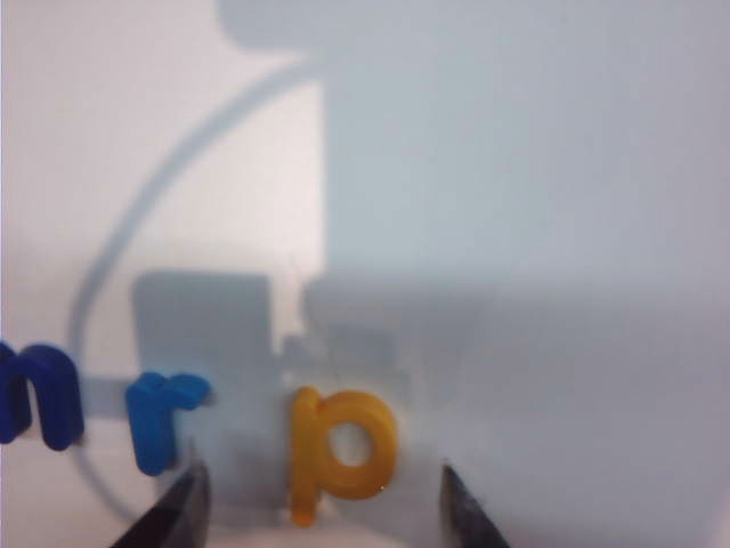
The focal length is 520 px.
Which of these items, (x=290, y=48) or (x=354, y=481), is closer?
(x=290, y=48)

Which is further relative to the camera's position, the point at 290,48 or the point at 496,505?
the point at 496,505

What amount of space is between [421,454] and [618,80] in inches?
3.27

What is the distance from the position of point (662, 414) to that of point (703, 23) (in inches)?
2.86

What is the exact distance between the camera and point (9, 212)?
107mm

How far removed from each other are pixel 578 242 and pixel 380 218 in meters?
0.037

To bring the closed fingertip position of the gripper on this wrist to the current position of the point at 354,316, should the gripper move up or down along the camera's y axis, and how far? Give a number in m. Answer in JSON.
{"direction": "up", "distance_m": 0.028}

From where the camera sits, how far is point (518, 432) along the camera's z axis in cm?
11.0

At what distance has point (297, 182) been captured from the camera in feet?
0.323

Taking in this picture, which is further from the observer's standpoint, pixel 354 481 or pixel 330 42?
pixel 354 481

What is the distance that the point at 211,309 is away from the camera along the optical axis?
109 mm

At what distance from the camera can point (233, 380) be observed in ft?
0.372

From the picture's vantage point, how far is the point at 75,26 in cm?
9.4

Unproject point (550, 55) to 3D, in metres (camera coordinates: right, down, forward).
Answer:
(0.030, -0.036, 0.087)

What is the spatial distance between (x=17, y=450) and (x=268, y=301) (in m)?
0.077

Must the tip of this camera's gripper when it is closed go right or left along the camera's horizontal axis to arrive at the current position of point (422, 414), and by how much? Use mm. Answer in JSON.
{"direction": "right", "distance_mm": 20}

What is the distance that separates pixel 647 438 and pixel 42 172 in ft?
0.438

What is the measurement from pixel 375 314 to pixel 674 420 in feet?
0.211

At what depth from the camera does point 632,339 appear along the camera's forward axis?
0.101 metres

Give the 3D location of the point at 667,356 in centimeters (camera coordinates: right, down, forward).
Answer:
(5.8, 1.6, 10.2)

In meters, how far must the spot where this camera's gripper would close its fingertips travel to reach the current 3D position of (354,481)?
0.020

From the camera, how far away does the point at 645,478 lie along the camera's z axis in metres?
0.111

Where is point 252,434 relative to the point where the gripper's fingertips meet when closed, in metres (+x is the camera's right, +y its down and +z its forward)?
(-0.018, -0.001, 0.022)

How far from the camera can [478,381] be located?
10.8 centimetres

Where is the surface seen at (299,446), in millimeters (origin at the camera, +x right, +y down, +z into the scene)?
(-15, 37, 110)
